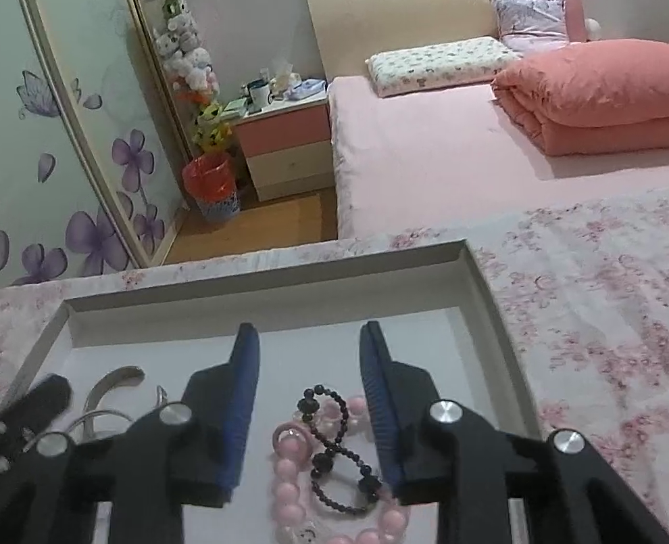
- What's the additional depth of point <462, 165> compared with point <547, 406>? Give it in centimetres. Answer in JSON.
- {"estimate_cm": 86.1}
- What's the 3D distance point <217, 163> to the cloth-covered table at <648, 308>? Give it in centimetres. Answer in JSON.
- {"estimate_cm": 203.2}
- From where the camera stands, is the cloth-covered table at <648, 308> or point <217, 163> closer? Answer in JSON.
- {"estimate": "cloth-covered table at <648, 308>"}
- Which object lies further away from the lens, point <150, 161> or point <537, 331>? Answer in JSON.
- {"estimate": "point <150, 161>"}
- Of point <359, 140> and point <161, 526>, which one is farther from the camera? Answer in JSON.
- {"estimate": "point <359, 140>"}
